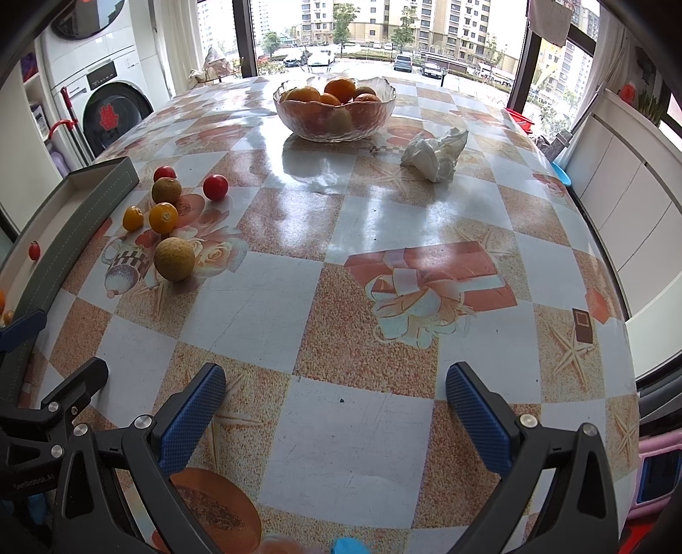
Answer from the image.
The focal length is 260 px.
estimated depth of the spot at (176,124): 305 millimeters
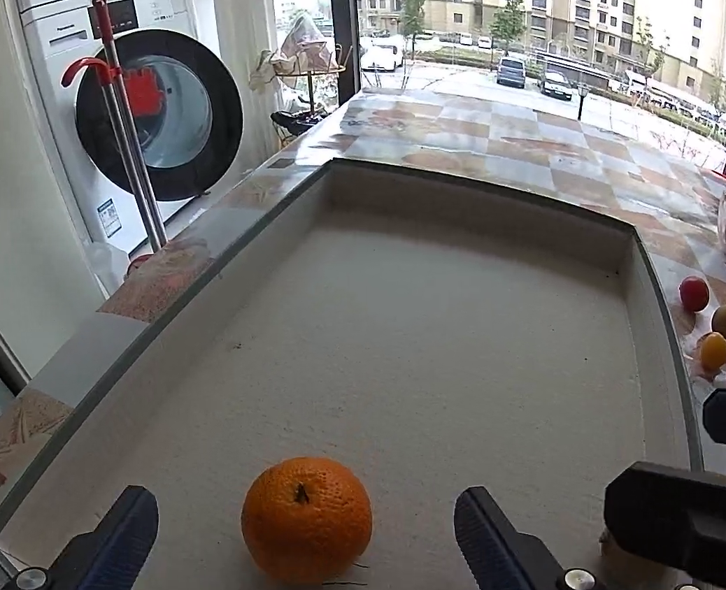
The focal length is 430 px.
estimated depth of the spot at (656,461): 136 millimeters
